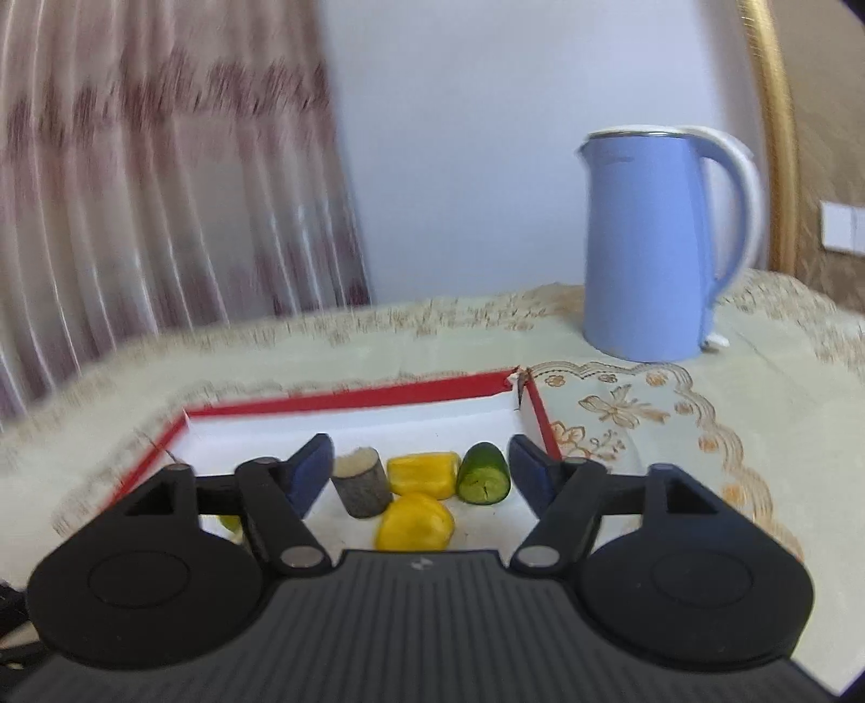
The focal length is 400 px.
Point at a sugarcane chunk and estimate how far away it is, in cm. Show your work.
Position in the image: (361, 482)
Opposite edges: (349, 452), (374, 517)
Size in the image = √((374 − 349)² + (517 − 452)²) = 70 px
Actual size ≈ 4.5 cm
Distance = focal length × actual size / size in the image = 400 × 4.5 / 70 = 25.7 cm
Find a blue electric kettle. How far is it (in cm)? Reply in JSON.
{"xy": [649, 244], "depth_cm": 32.9}
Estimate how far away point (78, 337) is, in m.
0.709
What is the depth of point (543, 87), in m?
0.885
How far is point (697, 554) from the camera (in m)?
0.047
